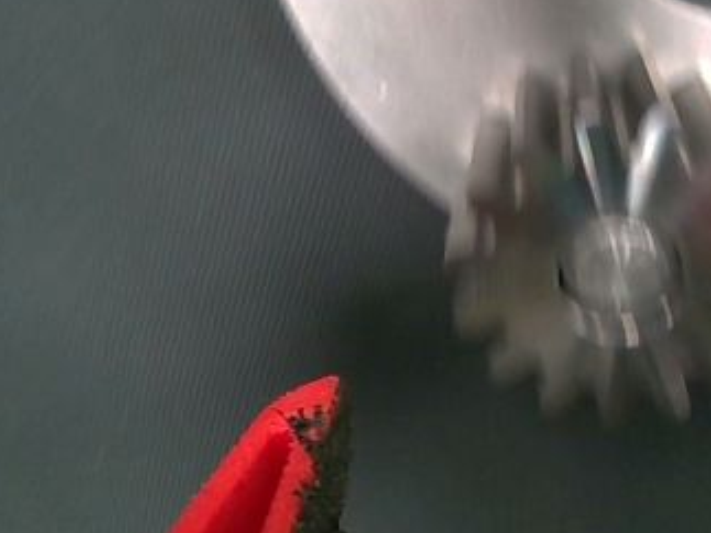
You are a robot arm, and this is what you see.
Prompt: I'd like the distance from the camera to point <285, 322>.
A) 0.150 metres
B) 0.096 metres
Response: A

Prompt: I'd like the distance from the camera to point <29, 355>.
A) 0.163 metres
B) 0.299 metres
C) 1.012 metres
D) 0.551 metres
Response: A

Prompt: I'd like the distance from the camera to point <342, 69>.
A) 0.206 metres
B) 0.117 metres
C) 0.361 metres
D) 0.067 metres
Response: B

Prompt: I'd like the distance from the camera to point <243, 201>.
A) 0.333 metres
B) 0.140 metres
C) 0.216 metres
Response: B

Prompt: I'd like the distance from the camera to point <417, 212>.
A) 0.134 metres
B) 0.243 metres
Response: A

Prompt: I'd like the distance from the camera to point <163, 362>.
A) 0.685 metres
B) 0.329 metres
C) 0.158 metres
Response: C

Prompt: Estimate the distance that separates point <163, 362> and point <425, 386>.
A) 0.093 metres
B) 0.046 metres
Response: B

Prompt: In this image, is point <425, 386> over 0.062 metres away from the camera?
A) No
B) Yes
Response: B

